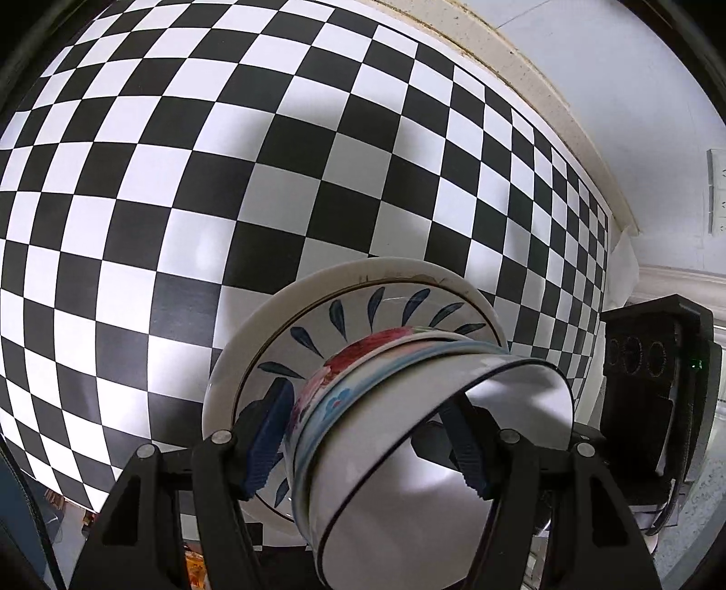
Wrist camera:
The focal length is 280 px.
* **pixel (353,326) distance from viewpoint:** 5.7 in.
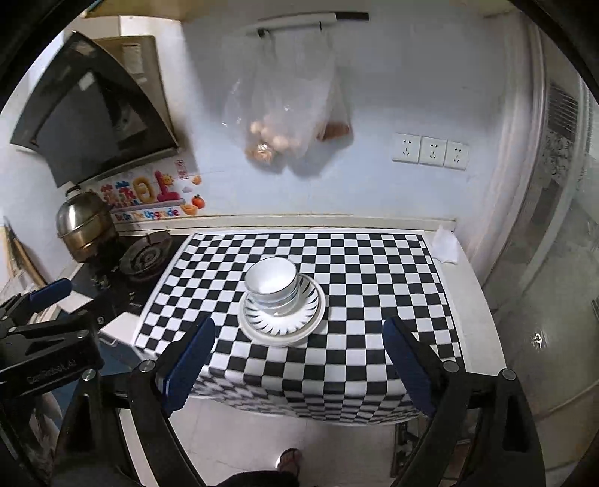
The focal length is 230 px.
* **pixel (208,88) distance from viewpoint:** 21.1 in.
